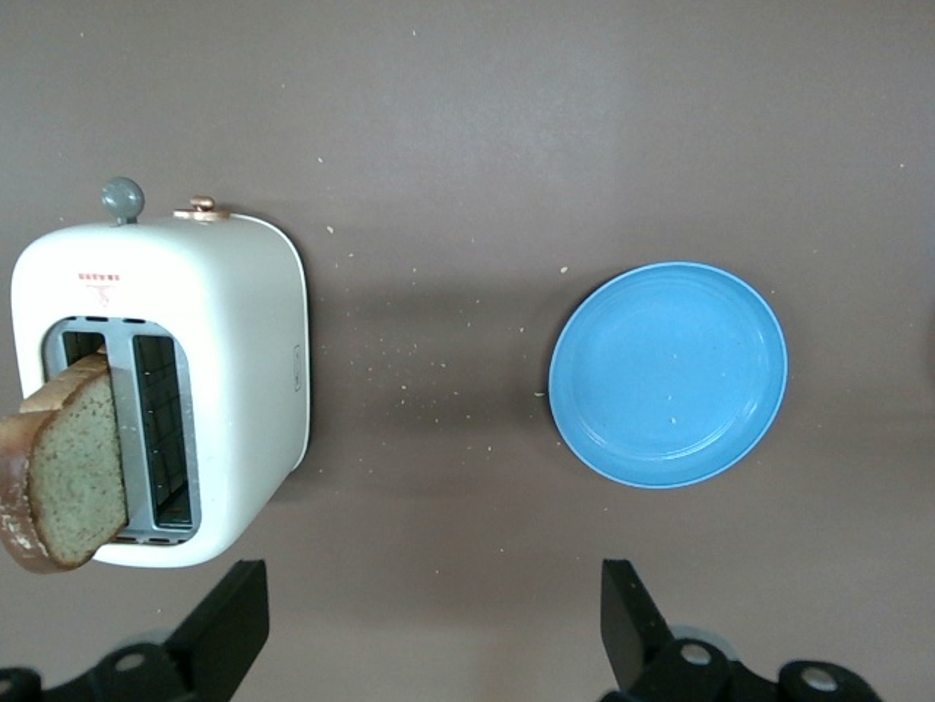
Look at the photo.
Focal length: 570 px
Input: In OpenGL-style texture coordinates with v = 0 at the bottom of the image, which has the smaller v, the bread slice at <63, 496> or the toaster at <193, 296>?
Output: the bread slice
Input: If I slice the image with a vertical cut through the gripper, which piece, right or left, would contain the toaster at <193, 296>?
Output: left
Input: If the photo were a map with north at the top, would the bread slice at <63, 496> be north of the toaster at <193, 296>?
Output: no
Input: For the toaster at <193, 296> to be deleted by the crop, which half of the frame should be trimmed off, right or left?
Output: left
